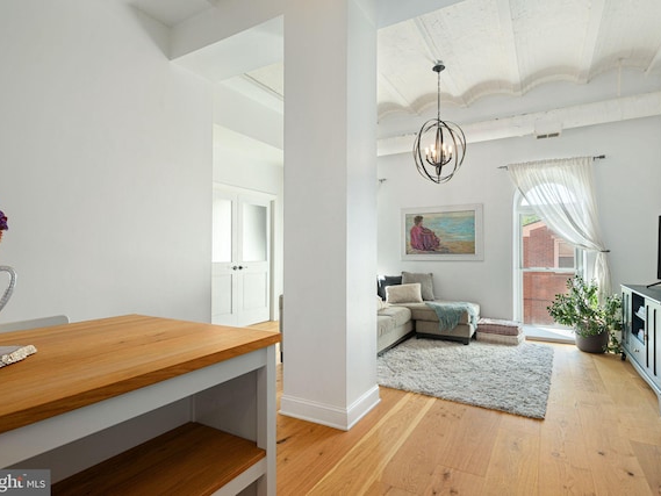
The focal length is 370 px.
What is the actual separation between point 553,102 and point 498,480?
4643mm

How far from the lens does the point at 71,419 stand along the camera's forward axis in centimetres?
73

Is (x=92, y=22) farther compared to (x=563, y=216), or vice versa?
(x=563, y=216)

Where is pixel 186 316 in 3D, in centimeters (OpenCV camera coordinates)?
(-134, 64, 348)

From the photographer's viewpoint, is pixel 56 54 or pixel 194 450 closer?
pixel 194 450

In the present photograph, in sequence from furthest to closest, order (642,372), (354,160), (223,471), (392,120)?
(392,120)
(642,372)
(354,160)
(223,471)

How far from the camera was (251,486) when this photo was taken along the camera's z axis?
1.19 meters

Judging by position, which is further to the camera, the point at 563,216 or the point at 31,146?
the point at 563,216

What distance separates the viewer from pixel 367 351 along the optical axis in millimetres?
2653

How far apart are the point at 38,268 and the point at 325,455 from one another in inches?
88.0

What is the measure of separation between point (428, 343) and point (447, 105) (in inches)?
133

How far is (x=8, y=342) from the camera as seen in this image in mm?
1138

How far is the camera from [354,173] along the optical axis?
2.48m

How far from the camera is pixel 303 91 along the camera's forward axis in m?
2.56

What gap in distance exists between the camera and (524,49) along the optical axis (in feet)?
12.7

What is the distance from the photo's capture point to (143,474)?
3.45ft

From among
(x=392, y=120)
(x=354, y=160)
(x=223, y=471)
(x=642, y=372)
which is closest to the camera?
(x=223, y=471)

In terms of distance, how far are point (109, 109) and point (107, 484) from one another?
2.79 meters

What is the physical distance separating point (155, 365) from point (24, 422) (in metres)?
0.27

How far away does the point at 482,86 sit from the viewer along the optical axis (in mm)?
4706

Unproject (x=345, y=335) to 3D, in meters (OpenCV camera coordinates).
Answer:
(0.10, 0.56, 2.37)

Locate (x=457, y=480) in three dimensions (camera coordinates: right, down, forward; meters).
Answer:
(0.64, 1.17, 1.82)

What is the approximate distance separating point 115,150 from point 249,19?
1461 mm
